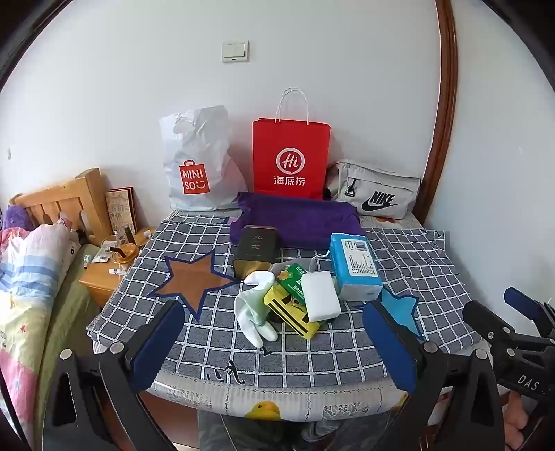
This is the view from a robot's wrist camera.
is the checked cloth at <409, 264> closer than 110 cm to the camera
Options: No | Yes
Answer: Yes
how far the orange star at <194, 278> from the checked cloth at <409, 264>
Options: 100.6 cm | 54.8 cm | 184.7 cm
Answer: 54.8 cm
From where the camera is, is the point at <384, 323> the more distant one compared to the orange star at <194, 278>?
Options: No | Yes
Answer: No
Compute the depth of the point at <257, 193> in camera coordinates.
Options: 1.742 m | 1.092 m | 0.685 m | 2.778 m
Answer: 0.685 m
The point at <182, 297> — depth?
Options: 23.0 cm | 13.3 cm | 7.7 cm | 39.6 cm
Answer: 39.6 cm
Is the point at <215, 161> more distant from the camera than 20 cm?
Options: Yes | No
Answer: Yes
